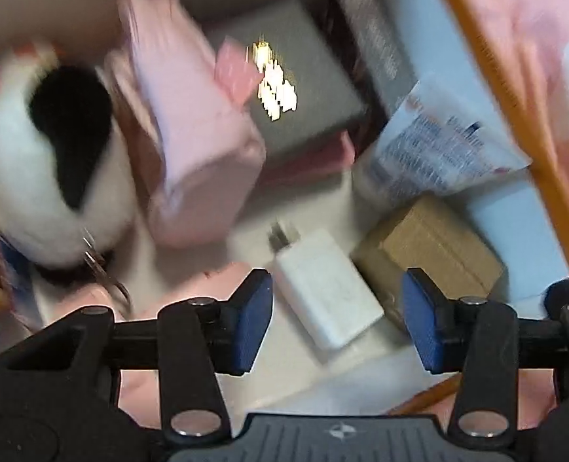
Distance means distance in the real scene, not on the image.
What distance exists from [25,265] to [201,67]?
0.128m

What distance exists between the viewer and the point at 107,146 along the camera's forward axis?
0.597 feet

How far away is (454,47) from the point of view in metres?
0.222

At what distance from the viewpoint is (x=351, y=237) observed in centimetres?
27.3

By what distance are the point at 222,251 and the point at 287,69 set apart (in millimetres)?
98

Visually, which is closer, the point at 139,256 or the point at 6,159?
the point at 6,159

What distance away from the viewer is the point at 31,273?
0.220 m

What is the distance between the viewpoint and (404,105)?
0.211 m

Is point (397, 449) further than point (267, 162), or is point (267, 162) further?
point (267, 162)

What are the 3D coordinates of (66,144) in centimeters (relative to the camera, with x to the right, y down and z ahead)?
(-8.3, -3.0, 17.0)

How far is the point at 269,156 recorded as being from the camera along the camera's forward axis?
22.5 centimetres

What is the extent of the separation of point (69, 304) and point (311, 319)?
115 mm

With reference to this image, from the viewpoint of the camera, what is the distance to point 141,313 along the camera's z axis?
0.229 meters

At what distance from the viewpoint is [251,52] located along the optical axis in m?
0.232

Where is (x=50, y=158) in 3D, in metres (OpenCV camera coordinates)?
(-0.091, -0.025, 0.171)

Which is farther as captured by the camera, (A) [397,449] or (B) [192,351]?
(B) [192,351]

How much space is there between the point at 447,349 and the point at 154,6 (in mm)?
178
